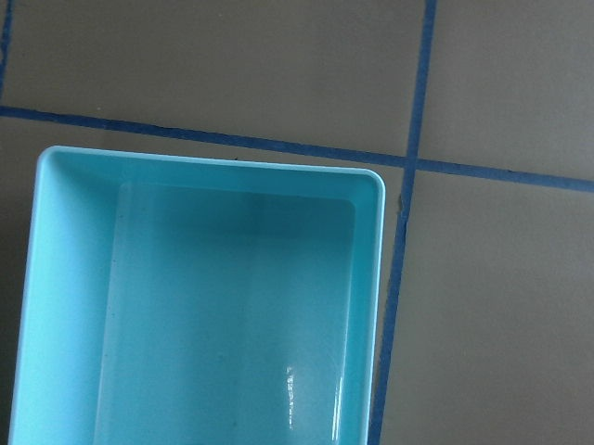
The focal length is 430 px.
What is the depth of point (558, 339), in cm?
37.7
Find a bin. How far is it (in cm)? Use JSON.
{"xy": [371, 277], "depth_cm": 30.4}
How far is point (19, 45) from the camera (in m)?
0.423
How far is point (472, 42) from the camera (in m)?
0.396
